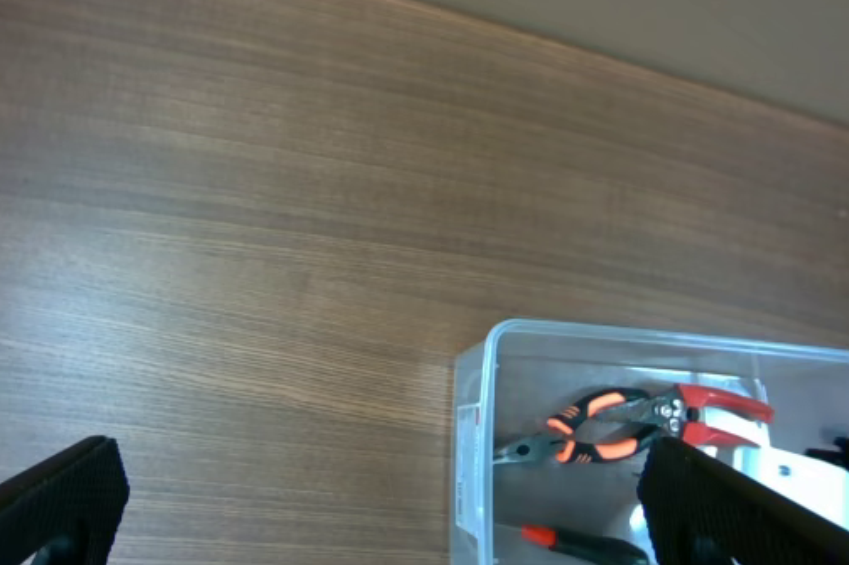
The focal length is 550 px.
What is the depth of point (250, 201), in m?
0.433
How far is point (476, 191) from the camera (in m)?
0.475
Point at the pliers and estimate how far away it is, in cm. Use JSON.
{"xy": [665, 412], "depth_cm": 43.4}
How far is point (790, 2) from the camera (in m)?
0.457
